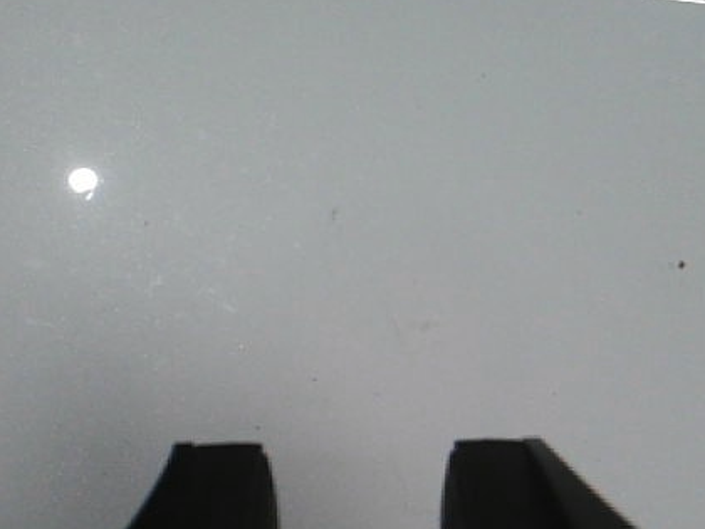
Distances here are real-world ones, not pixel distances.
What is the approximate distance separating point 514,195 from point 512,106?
1.89 inches

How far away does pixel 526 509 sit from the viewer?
0.091 meters

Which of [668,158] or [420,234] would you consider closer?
[420,234]

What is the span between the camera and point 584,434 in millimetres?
319

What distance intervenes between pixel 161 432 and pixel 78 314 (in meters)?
0.058

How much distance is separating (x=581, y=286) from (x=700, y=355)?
5.4 cm

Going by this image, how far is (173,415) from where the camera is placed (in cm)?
30.7

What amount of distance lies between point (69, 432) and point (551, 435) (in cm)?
18.0

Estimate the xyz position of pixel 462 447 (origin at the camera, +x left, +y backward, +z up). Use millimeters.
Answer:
(-15, -111, -25)

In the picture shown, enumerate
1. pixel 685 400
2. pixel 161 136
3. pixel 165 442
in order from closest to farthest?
pixel 165 442 < pixel 685 400 < pixel 161 136

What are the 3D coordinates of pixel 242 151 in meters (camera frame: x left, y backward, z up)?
(0.048, -0.361, 0.049)

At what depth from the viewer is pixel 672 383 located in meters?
0.332

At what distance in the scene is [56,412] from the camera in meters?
0.303

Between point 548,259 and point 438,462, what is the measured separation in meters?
0.101

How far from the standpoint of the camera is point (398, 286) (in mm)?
339

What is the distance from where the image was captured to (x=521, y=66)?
1.304 feet

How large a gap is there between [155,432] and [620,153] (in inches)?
9.35

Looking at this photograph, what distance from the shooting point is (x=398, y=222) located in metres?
0.353

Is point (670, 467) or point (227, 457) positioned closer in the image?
point (227, 457)

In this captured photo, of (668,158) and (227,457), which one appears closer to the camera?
(227,457)

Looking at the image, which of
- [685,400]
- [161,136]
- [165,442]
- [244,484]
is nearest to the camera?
[244,484]

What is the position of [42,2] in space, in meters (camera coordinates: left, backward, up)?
(0.144, -0.386, 0.121)

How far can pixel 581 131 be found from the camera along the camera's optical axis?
38.4 centimetres
